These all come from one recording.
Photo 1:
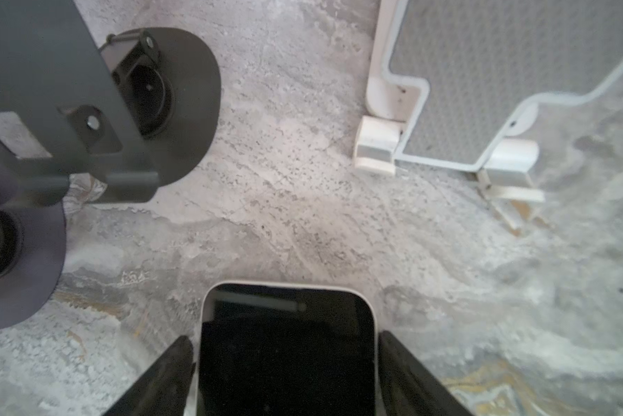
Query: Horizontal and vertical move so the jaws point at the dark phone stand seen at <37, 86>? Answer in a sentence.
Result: Shift 70 millimeters to the left and 88 millimeters up.
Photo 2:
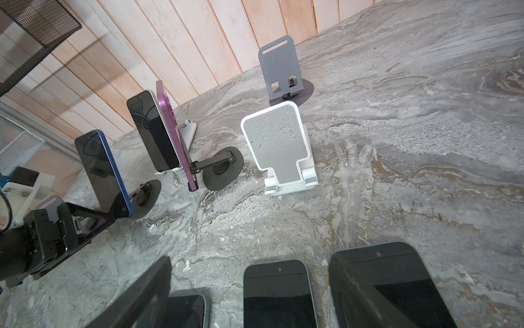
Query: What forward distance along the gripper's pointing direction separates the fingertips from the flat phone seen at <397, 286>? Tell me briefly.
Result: Roughly 25 millimeters.
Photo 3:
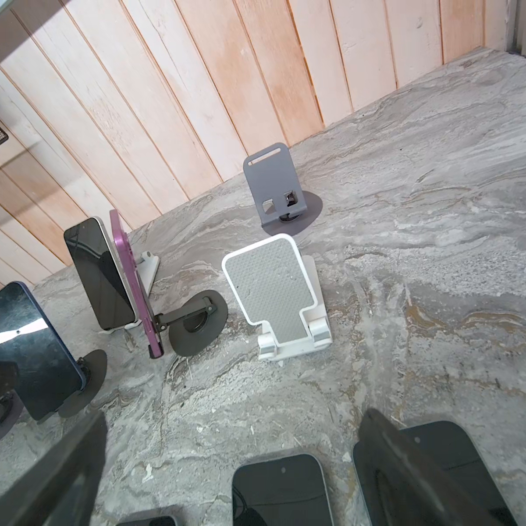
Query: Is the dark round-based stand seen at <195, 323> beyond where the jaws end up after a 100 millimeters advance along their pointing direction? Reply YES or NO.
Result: YES
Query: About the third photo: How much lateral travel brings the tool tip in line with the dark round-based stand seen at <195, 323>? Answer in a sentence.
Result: It's 40 millimeters to the left.
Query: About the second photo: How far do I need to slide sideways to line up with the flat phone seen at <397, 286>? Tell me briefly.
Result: About 119 millimeters to the right.
